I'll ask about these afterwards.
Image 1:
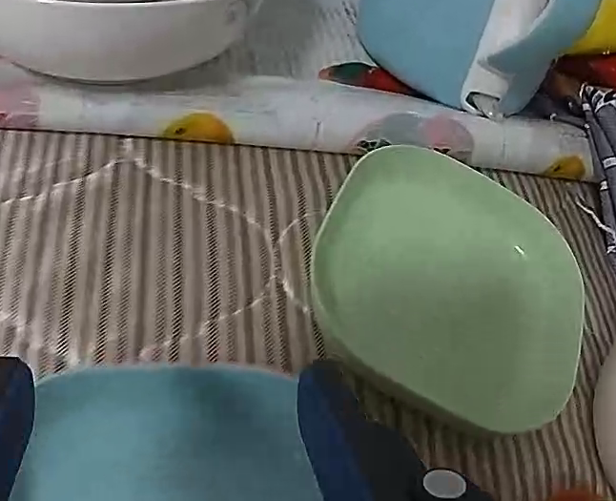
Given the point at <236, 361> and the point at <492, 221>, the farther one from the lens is the point at <492, 221>.
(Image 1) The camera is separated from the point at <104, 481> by 18.2 centimetres.
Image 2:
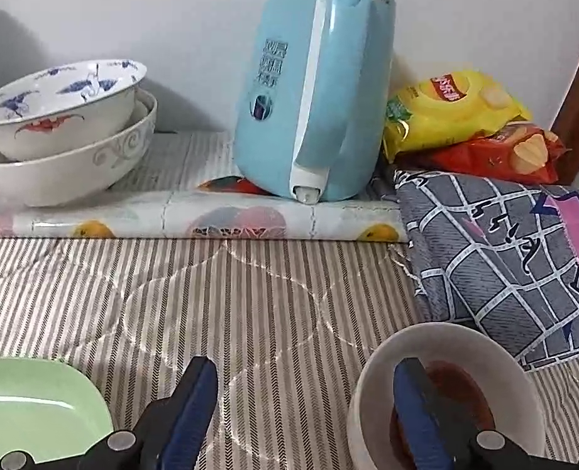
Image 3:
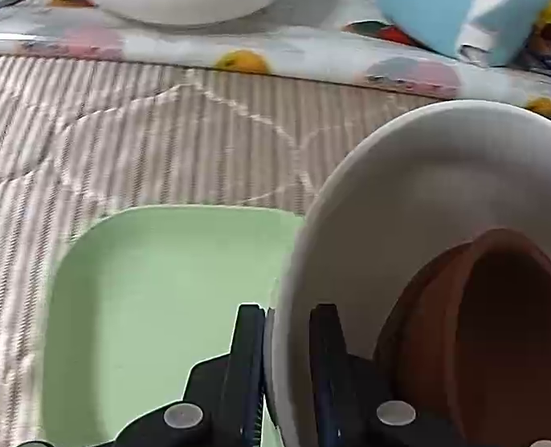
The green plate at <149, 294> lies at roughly 22.3 centimetres from the camera.
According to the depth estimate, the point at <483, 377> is 12.2 centimetres from the camera.
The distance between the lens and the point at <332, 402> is 8.4 centimetres.
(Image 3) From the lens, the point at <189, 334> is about 21.9 centimetres away.
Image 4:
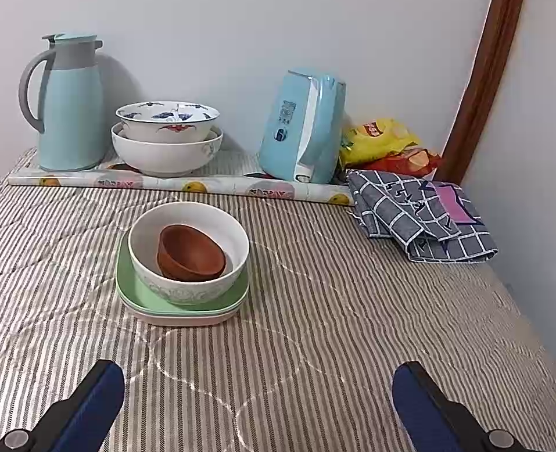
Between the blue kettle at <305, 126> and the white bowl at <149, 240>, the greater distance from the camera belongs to the blue kettle.
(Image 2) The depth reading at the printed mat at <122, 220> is 29.7 centimetres.
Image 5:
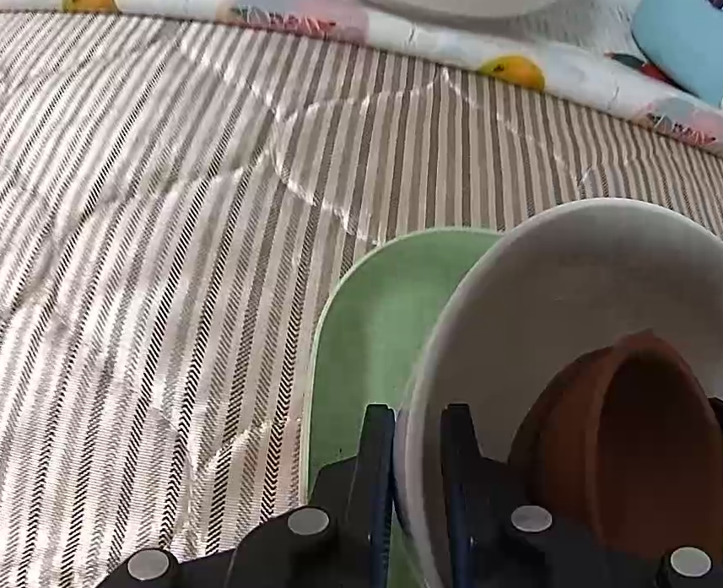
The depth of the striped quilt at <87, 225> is 18.6 centimetres.
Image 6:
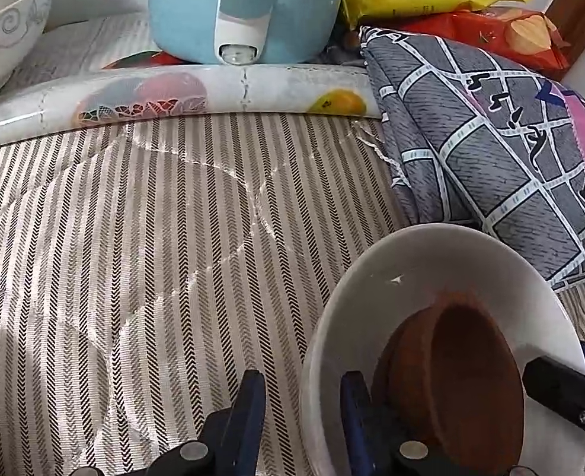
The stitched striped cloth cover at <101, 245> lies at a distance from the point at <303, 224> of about 10.0 centimetres.
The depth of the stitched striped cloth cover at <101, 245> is 15.6 centimetres.
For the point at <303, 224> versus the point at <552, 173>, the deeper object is the point at <552, 173>.
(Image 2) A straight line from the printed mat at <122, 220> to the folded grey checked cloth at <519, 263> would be 33.9 centimetres long.
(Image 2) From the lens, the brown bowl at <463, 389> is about 20.3 centimetres away.
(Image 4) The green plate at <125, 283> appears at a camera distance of 33.1 centimetres.
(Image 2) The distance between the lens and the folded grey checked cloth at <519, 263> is 29.5 centimetres.
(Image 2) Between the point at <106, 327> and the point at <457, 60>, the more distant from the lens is the point at <457, 60>.
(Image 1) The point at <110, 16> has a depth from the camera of 23.1 centimetres.
